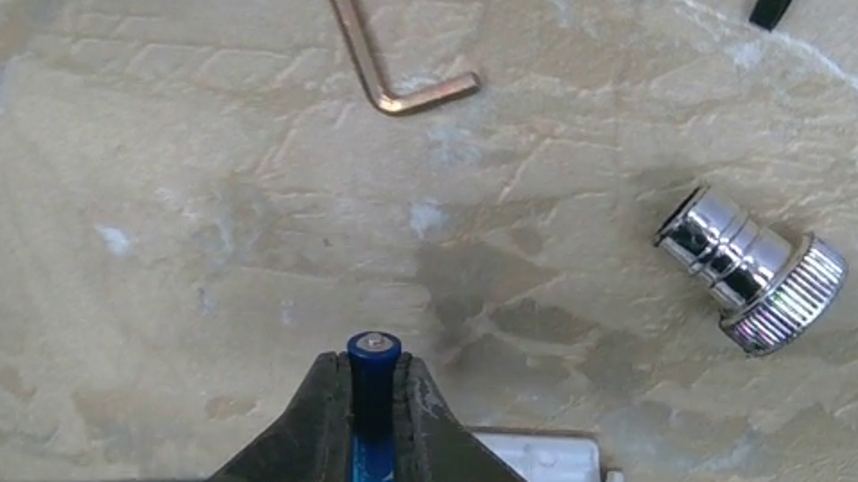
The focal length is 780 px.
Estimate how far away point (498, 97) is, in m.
0.152
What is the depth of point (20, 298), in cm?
19.7
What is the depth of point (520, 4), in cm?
14.5
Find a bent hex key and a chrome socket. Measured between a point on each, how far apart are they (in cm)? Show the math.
Bent hex key: at (344, 0), depth ≈ 15.0 cm
Chrome socket: at (749, 269), depth ≈ 13.4 cm
Offset in the image plane ≈ 8.7 cm
Depth offset = 15.0 - 13.4 = 1.6 cm
Distance = √(offset in the image plane² + depth offset²) = √(8.7² + 1.6²) = 8.8 cm
